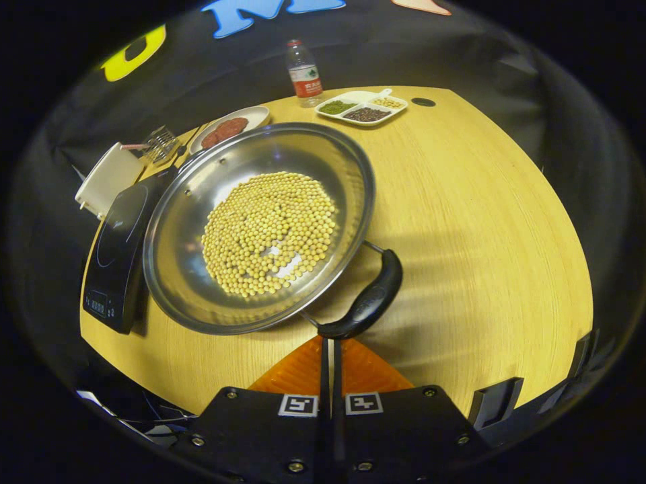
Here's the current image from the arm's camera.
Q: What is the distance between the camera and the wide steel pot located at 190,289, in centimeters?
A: 20.6 centimeters
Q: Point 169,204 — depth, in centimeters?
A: 24.7 centimeters
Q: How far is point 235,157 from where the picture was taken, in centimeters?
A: 27.8 centimeters
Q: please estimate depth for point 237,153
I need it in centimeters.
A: 27.6 centimeters
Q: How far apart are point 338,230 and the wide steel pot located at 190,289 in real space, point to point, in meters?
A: 0.182 meters
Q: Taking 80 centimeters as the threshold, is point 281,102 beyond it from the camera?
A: no
